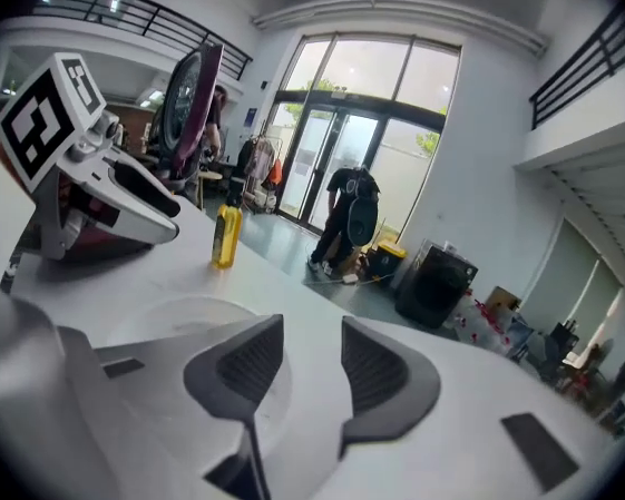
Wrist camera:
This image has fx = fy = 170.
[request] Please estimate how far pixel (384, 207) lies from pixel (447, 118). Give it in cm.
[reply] Somewhere around 170.2 cm.
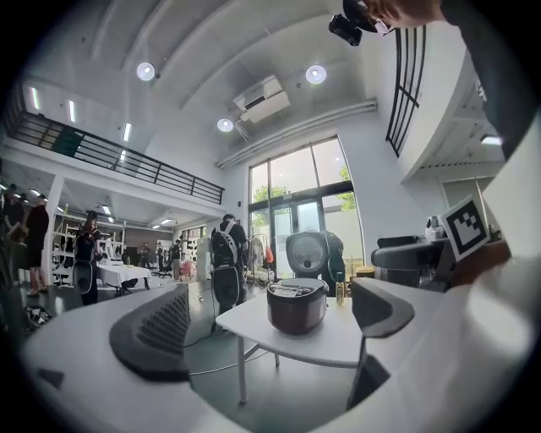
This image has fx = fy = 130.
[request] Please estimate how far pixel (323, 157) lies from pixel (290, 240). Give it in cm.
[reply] Somewhere around 377.3 cm.
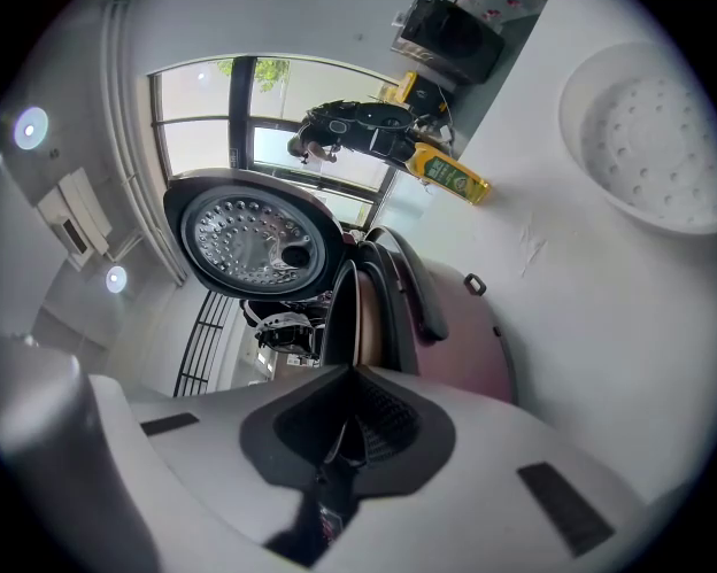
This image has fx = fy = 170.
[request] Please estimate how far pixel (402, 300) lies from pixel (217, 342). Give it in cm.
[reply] Somewhere around 468.9 cm.
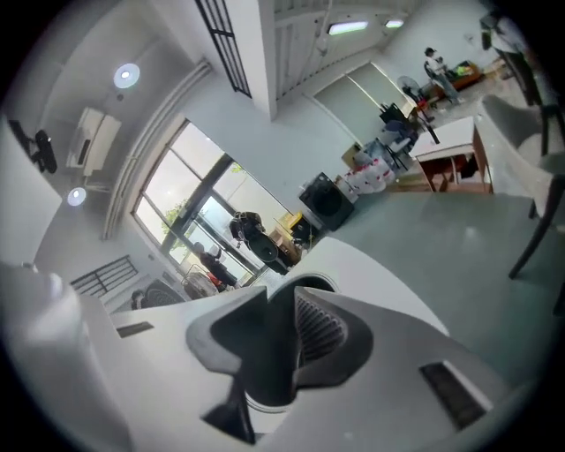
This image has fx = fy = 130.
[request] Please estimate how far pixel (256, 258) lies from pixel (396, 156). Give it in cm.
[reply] Somewhere around 391.0 cm.
